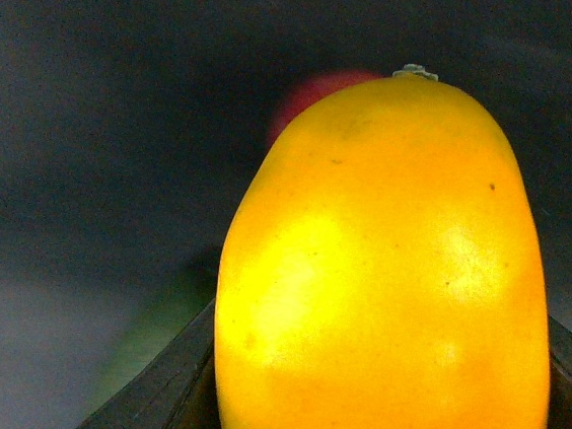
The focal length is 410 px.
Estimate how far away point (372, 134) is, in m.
0.07
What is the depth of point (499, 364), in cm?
6.3
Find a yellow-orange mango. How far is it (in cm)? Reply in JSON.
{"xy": [385, 267], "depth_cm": 6.3}
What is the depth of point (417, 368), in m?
0.06
